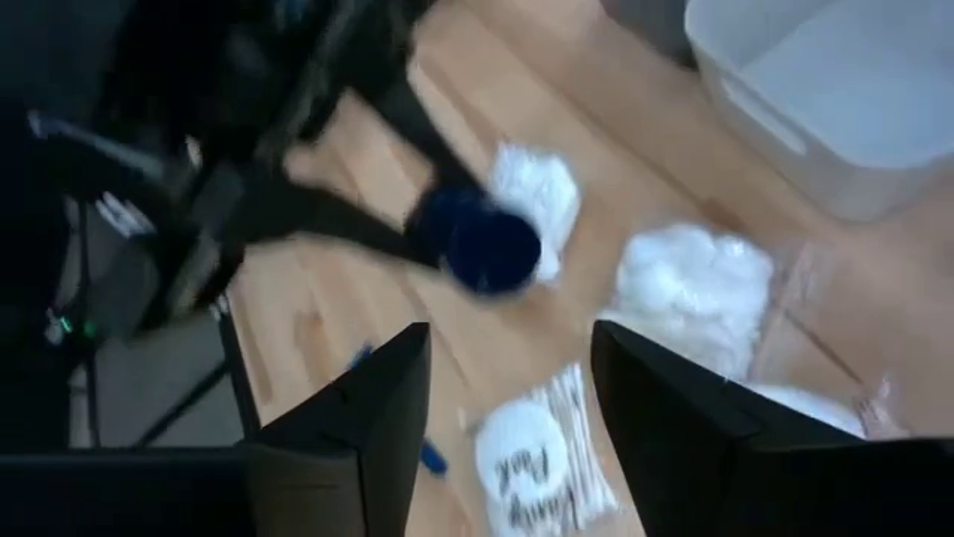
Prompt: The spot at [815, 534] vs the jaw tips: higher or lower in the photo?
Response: lower

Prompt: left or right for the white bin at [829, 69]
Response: right

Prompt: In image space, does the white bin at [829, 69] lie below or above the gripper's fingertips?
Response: above

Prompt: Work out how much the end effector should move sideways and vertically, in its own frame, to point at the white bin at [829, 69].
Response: 19.9 cm right, then 6.5 cm up

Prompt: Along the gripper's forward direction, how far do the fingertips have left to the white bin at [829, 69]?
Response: 21.2 cm

